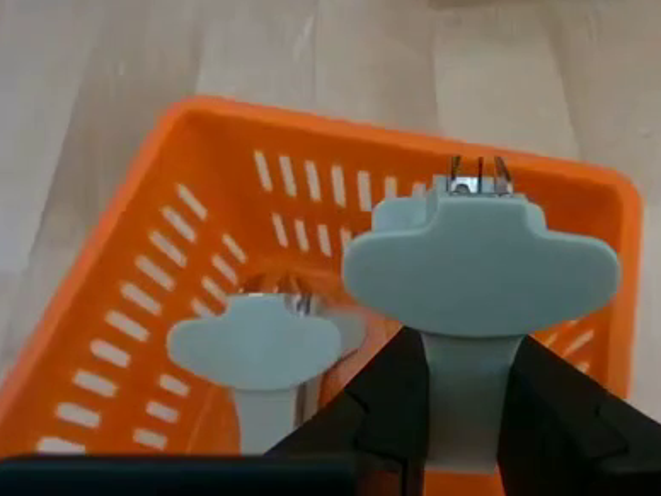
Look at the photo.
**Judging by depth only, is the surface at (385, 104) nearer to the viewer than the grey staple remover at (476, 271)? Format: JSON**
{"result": false}

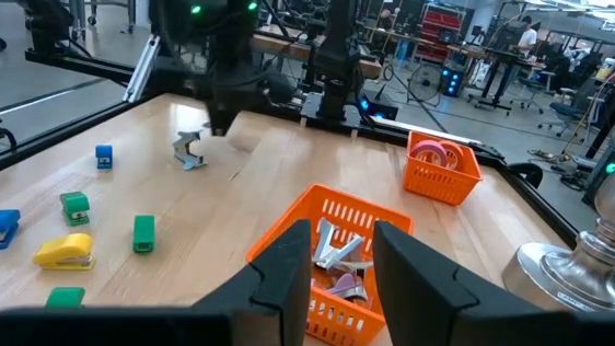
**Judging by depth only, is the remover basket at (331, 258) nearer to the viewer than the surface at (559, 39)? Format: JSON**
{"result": true}

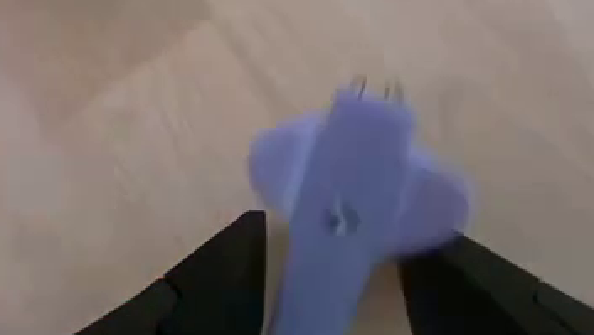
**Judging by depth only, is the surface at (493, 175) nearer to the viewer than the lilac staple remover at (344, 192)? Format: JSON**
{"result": false}

